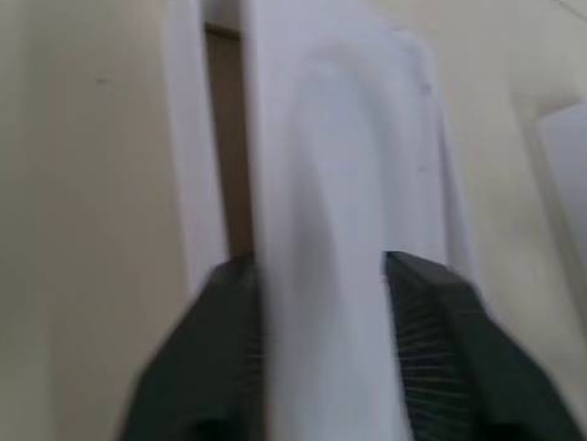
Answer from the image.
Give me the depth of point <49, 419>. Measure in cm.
about 9.9cm
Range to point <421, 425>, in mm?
about 74mm
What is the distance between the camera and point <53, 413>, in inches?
about 3.9in
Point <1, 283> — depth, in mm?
about 99mm
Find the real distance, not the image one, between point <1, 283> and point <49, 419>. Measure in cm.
about 3.0cm
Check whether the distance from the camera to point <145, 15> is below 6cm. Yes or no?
no
